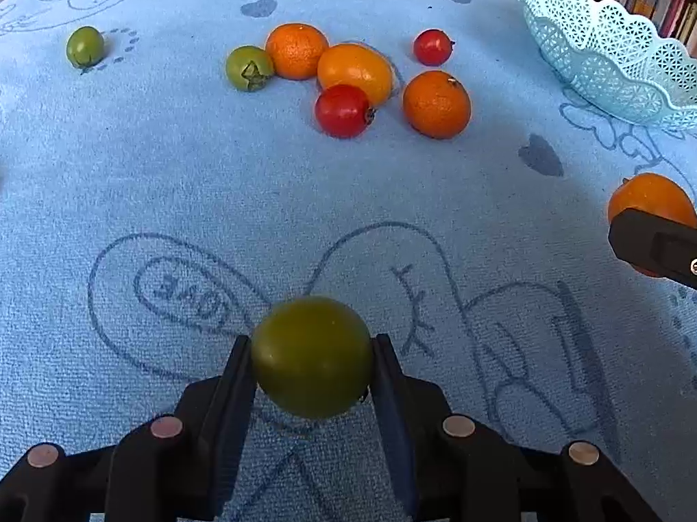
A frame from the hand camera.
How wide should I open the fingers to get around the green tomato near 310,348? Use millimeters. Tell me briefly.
About 32mm, judging by the image.
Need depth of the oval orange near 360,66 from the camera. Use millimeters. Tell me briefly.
Maybe 217mm.
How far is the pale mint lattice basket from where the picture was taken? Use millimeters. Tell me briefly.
Roughly 208mm from the viewpoint.
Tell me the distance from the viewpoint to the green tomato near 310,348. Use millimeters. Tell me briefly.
Roughly 104mm.
